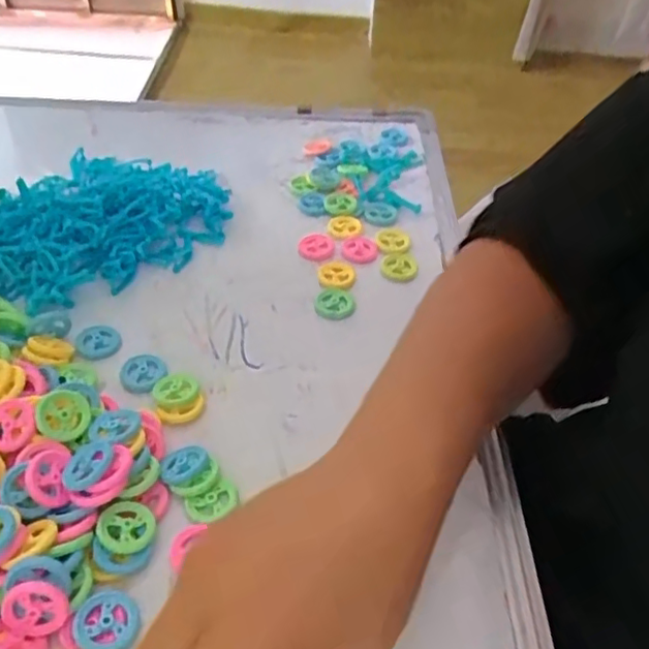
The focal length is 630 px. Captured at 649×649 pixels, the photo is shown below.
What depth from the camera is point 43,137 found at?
74.9 cm

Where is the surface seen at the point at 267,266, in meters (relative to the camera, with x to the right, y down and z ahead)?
(-0.047, -0.048, 0.521)

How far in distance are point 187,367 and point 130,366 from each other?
0.038 m

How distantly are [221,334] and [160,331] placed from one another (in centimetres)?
4.7

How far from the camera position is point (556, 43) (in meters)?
2.052

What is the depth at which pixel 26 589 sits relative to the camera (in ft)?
0.964

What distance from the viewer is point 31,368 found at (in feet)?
1.311

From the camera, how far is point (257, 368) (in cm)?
43.7

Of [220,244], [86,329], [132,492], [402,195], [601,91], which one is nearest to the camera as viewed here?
[132,492]

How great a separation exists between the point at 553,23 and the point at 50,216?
197.6 cm

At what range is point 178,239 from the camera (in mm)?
529

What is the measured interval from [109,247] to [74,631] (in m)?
0.287

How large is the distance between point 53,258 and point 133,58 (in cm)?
212.8

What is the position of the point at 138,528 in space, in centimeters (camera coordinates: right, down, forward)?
(-9.9, 10.9, 33.7)

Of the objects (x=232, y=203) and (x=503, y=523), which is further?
(x=232, y=203)

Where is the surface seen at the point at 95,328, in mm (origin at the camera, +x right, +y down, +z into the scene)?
(-164, 3, 455)

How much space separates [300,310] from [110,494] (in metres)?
0.204

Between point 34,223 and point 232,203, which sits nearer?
point 34,223

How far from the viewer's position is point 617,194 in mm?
322

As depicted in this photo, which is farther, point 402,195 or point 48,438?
point 402,195

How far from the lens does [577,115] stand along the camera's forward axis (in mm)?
2100

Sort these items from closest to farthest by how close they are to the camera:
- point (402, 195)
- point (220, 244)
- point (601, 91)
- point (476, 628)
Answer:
point (476, 628) < point (220, 244) < point (402, 195) < point (601, 91)

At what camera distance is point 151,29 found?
2276mm
